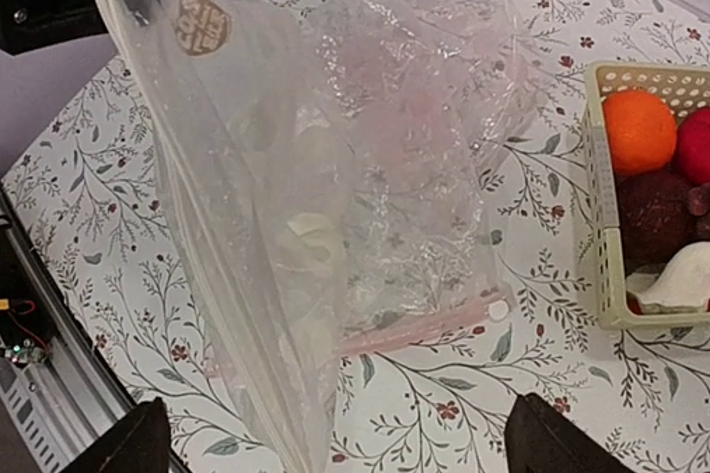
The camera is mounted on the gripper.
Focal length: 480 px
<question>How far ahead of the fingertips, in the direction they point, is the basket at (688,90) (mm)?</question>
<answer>270 mm</answer>
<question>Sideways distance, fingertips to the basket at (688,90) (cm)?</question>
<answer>Right by 31.2 cm</answer>
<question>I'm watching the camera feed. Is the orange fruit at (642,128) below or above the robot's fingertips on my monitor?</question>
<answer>Above</answer>
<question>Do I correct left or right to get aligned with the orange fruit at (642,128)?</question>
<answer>Right</answer>
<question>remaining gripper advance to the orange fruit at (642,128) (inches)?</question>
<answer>9.4 in</answer>
